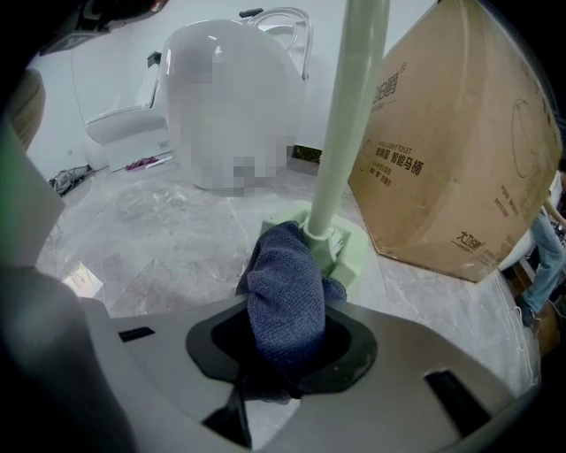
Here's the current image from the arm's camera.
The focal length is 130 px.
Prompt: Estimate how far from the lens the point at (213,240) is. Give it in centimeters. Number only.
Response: 22.6

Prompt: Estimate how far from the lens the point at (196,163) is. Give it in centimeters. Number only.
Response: 29.5

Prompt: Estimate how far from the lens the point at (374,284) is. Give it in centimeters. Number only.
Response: 19.5

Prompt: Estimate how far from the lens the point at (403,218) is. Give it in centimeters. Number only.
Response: 20.8

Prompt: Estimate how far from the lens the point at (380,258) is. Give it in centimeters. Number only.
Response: 24.3

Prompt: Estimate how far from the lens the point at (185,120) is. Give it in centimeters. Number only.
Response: 20.7

